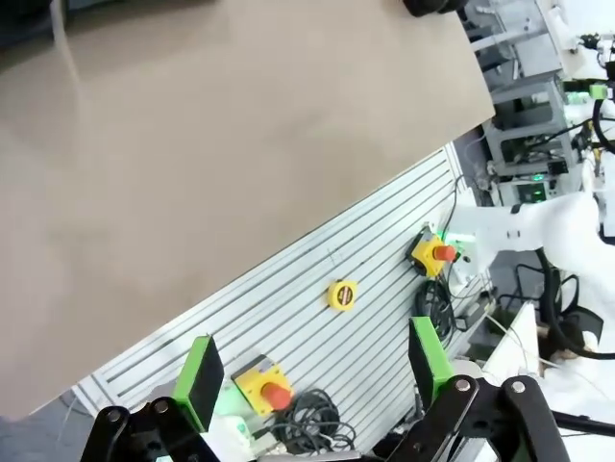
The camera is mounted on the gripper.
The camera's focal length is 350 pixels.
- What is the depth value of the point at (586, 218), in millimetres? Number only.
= 586
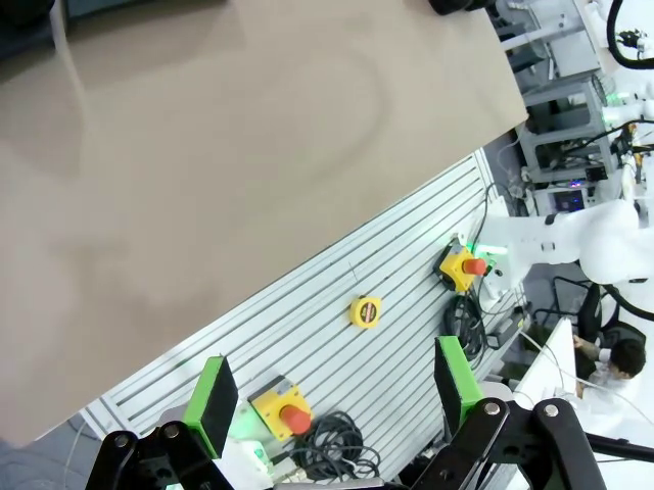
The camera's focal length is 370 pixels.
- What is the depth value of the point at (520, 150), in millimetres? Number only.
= 2564
